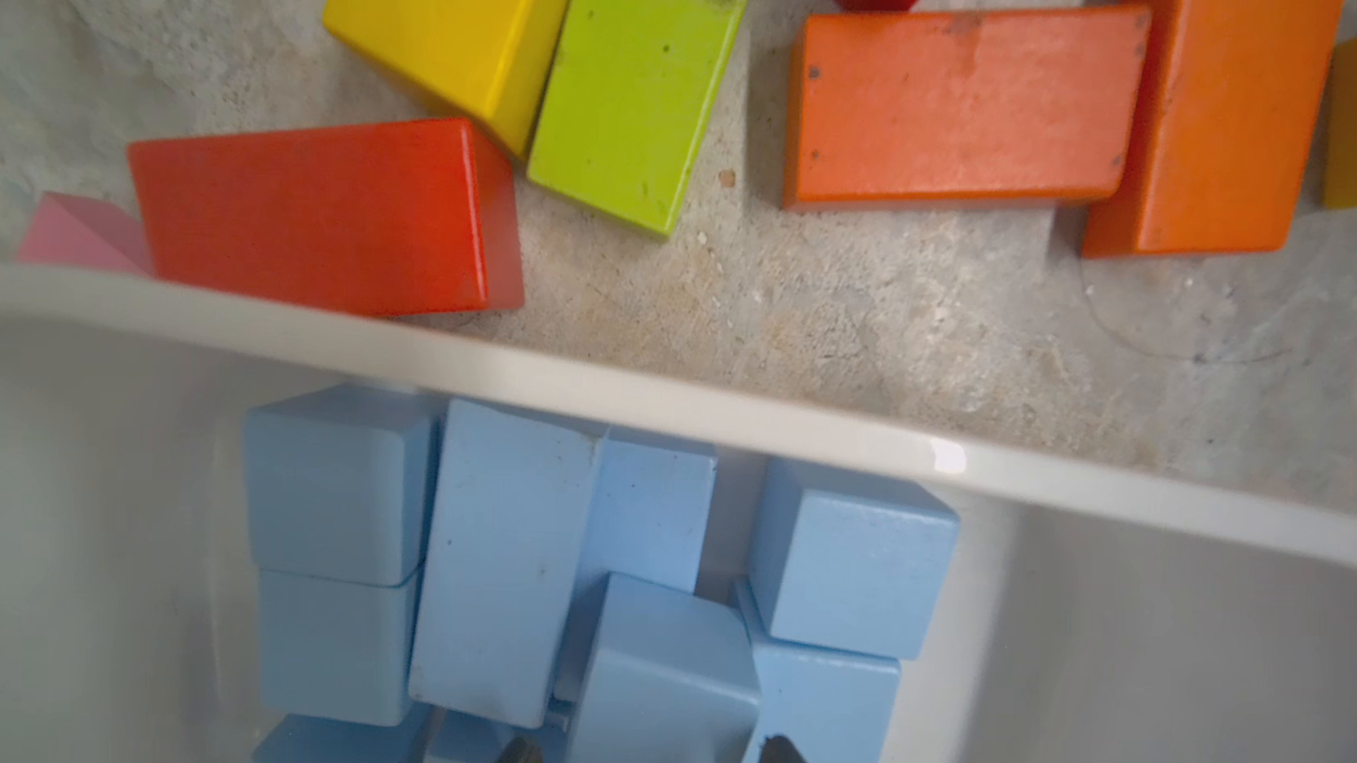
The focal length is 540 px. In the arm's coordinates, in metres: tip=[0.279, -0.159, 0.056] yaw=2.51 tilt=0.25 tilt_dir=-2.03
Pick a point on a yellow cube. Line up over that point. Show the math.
Yellow cube: at (443, 4)
Spot straight below the gripper: (653, 740)
Gap right in the picture: about -0.037 m
Gap up in the picture: about 0.118 m
Picture right, in the arm's axes = (cos(yaw), sin(yaw)) = (cos(2.51), sin(2.51)) = (-0.807, 0.590)
Picture up, in the arm's axes = (-sin(yaw), cos(yaw)) = (-0.590, -0.807)
Move = gap right * picture right + gap up * picture up = -0.037 * (-0.807, 0.590) + 0.118 * (-0.590, -0.807) = (-0.040, -0.117) m
New position = tip + move = (0.279, -0.159) + (-0.040, -0.117) = (0.239, -0.276) m
Distance to move = sqrt((-0.040)^2 + (-0.117)^2) = 0.124 m
Lined up already (within 0.02 m)? 0.124 >= 0.02, so no
